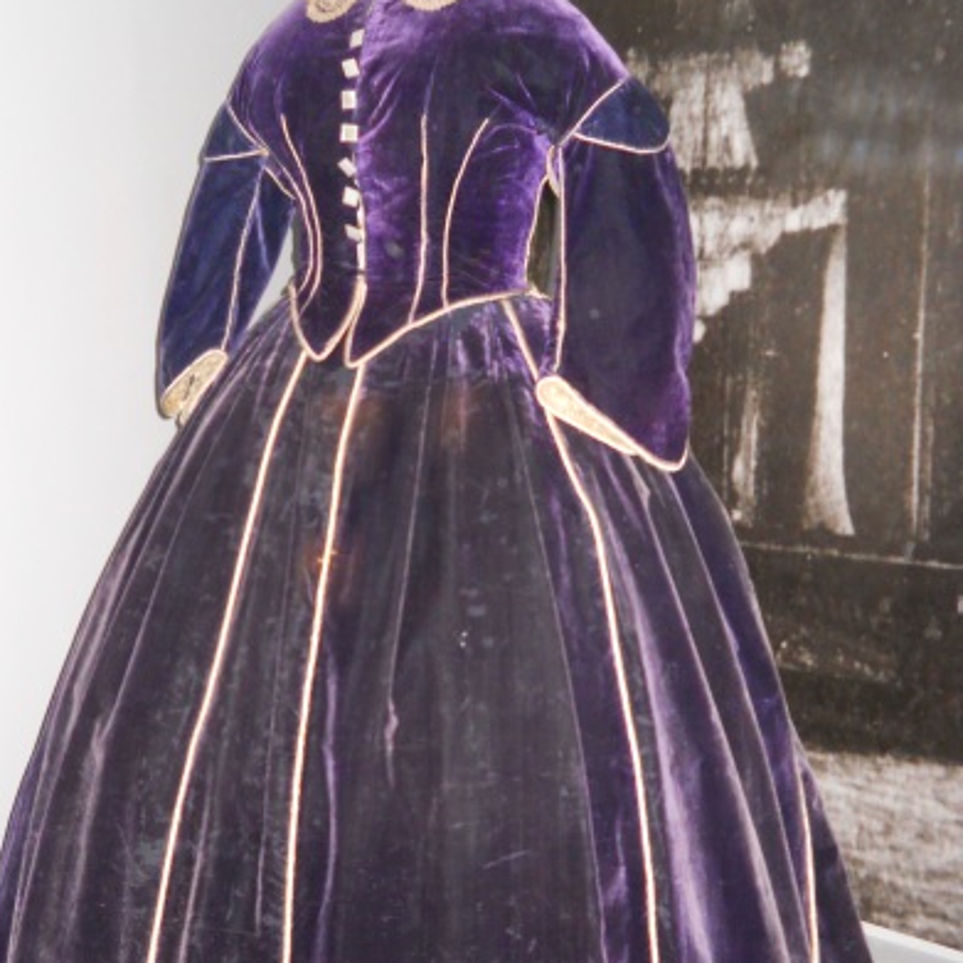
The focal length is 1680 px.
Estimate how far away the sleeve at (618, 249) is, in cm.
170.5
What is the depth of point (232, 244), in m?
1.85
